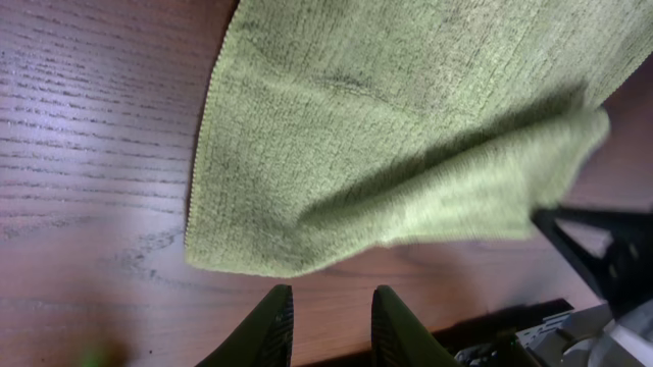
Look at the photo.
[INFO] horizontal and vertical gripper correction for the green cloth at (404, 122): right 49 millimetres and up 14 millimetres
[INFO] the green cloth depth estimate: 214 millimetres
